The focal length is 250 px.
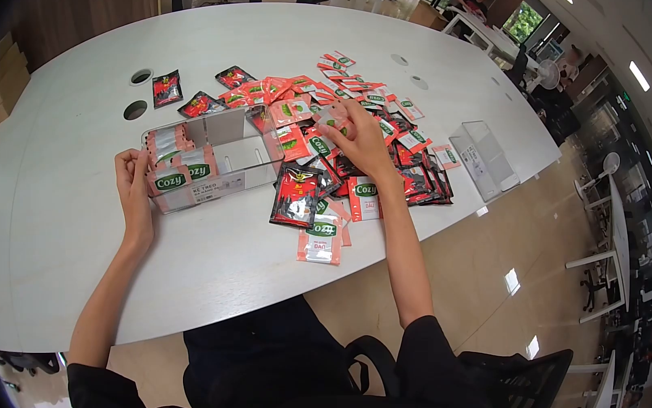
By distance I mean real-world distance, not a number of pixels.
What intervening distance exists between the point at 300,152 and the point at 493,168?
0.54 m

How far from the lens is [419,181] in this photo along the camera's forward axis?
464mm

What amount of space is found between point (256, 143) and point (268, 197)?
0.11 metres

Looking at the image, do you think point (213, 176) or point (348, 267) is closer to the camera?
point (213, 176)

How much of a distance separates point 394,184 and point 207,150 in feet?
0.95

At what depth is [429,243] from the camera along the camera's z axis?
1.23m

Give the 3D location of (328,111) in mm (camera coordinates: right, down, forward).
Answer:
(3, -151, 389)

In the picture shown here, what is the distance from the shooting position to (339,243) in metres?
0.37

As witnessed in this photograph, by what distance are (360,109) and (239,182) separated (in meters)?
0.22

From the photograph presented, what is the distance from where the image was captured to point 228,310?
30.0cm

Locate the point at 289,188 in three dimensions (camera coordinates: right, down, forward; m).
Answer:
(-0.058, -0.025, 0.390)

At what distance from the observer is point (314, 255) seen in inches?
14.43

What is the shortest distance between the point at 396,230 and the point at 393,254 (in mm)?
38

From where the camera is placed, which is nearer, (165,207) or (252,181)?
(165,207)

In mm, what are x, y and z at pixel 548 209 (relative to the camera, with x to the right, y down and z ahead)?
(2305, 69, 1819)

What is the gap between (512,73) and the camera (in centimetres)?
164.3

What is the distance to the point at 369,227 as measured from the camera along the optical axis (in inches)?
16.43

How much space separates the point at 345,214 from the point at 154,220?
0.31 m

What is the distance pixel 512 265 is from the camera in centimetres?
145.9

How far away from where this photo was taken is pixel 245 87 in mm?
459
